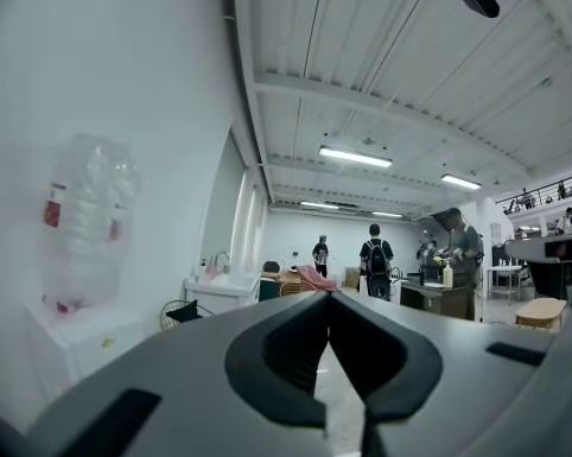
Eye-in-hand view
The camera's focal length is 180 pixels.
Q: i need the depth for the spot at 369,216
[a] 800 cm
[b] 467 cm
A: [b] 467 cm
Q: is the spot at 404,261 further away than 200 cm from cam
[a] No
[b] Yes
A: [b] Yes
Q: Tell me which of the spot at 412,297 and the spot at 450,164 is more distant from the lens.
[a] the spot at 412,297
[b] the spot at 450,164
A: [b] the spot at 450,164
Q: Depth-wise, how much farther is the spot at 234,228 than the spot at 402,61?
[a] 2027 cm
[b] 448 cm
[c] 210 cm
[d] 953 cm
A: [c] 210 cm
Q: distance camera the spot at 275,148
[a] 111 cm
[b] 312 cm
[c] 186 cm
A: [b] 312 cm
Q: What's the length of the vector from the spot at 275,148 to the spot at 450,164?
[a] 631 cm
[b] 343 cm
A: [b] 343 cm
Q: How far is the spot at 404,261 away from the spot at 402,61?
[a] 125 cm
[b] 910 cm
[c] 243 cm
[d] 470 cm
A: [d] 470 cm
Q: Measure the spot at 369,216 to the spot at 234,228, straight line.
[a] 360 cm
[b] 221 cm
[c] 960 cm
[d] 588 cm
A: [a] 360 cm
